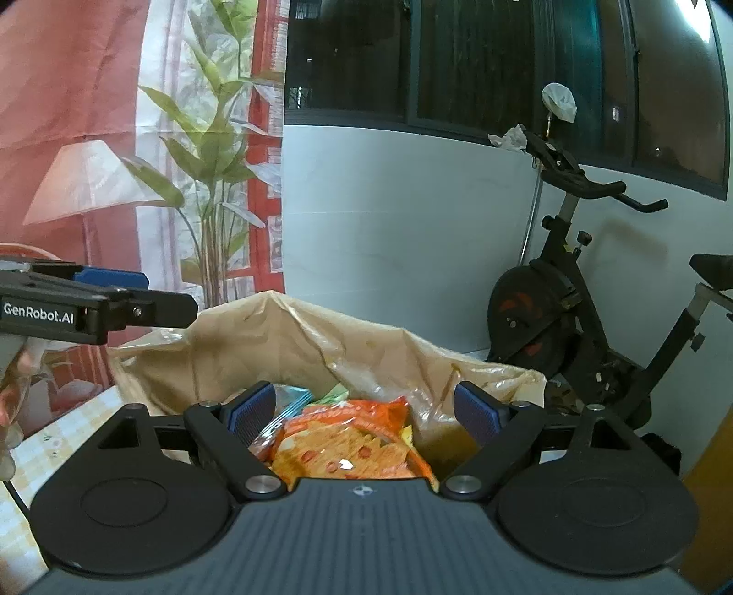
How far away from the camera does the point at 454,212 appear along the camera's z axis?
4.301ft

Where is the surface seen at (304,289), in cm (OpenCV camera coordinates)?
(-20.9, -4.8, 121.2)

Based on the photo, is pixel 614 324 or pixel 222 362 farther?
pixel 614 324

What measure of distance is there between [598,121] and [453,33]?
30.77 inches

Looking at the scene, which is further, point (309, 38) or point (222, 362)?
point (309, 38)

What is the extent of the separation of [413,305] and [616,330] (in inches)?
33.77

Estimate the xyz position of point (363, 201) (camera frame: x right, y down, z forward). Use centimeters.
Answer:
(0.3, -35.6, 117.1)

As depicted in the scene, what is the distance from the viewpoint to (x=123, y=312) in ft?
0.443

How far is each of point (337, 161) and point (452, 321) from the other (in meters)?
0.847

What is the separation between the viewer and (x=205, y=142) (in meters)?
0.582

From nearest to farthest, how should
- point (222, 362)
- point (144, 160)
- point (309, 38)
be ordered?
point (222, 362)
point (144, 160)
point (309, 38)

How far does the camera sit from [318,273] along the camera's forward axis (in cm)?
121.0

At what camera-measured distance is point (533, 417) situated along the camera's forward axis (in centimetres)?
8.0

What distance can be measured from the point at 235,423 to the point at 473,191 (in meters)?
1.397

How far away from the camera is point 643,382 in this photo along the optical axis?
74.2cm

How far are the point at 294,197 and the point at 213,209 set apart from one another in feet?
1.489

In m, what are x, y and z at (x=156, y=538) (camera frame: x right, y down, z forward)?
(-0.032, 0.037, 0.036)

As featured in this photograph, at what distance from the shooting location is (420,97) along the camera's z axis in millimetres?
1212

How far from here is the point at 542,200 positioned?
1.400 metres

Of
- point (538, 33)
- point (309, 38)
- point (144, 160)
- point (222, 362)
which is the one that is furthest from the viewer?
point (538, 33)

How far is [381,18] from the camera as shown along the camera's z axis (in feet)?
3.448

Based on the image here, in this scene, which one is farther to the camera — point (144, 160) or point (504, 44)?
point (504, 44)

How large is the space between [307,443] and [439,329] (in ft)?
4.385
